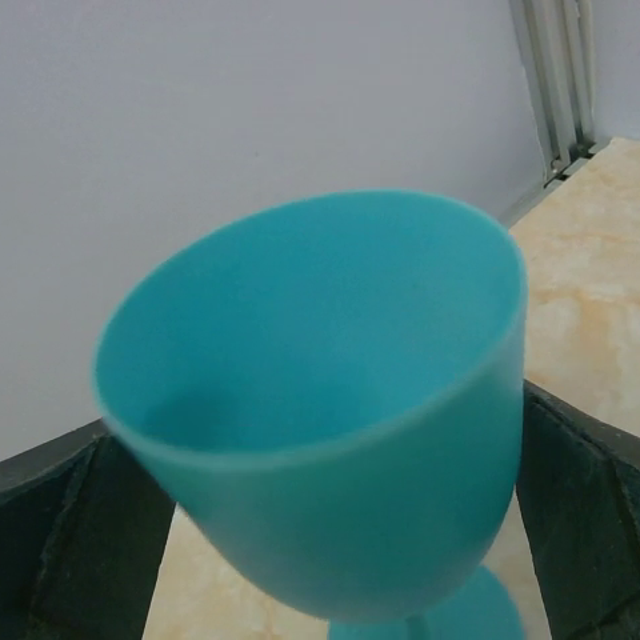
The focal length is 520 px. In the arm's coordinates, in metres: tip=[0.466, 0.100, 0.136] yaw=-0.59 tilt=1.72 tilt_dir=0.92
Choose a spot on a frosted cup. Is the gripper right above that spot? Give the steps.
Frosted cup: at (312, 374)
Going straight down, the gripper lands at: (347, 388)
Gap right in the image ≈ -0.006 m
Gap up in the image ≈ -0.002 m
Image right, in the arm's axes = (cos(yaw), sin(yaw)) = (cos(-0.59), sin(-0.59)) = (0.831, -0.556)
Image up, in the arm's axes = (-sin(yaw), cos(yaw)) = (0.556, 0.831)
Move = gap right * image right + gap up * image up = -0.006 * (0.831, -0.556) + (-0.002) * (0.556, 0.831) = (-0.006, 0.002) m
Target = tip + move = (0.466, 0.100) + (-0.006, 0.002) = (0.460, 0.102) m
Distance to move = sqrt((-0.006)^2 + 0.002^2) = 0.006 m
Lined up (within 0.02 m)? 0.006 < 0.02, so yes
